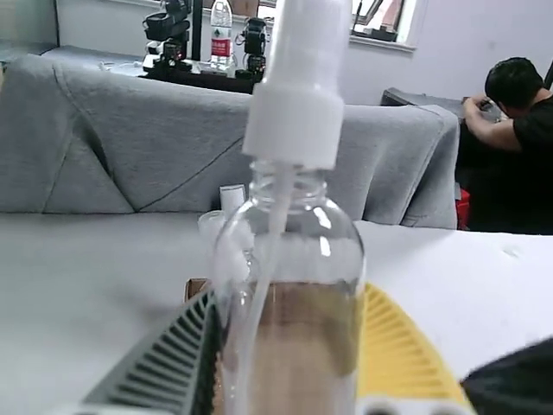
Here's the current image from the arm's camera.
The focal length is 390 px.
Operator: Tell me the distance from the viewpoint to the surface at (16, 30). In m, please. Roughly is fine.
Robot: 1.50
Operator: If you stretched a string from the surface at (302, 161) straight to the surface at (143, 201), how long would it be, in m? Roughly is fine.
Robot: 0.40
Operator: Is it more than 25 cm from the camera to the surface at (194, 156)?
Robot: yes
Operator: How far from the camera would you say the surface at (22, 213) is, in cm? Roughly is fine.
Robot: 44
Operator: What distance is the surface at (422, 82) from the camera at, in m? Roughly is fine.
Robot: 2.33
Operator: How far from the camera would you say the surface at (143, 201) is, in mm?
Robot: 446
